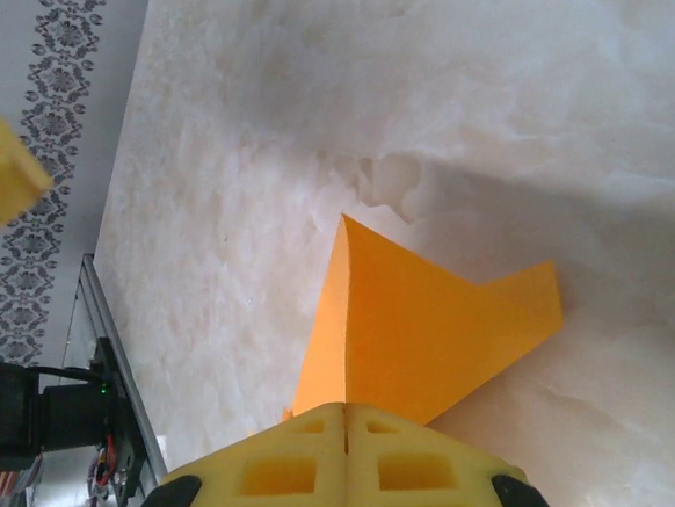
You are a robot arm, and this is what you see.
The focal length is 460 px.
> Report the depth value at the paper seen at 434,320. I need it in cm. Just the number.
13.2
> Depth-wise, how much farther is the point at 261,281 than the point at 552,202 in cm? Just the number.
13.4
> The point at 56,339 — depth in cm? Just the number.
73.0
